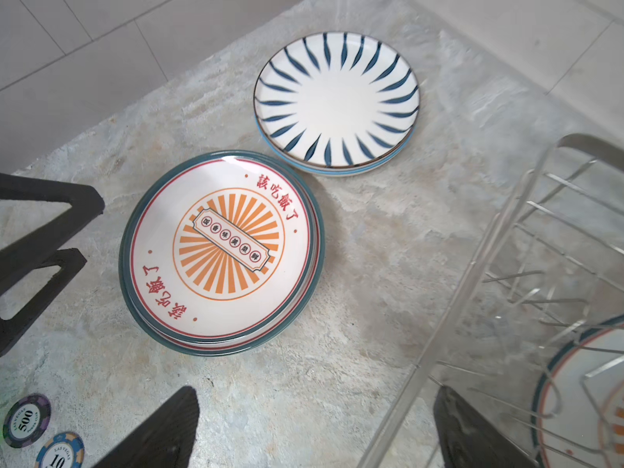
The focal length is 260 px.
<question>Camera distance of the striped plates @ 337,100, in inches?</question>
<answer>13.7 in.</answer>
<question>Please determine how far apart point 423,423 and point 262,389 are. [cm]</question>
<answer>14.9 cm.</answer>
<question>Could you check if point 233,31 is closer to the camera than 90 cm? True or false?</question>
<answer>True.</answer>
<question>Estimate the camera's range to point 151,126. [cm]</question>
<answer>36.0 cm.</answer>
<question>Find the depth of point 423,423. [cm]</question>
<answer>22.6 cm.</answer>
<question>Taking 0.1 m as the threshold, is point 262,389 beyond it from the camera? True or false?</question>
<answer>True.</answer>
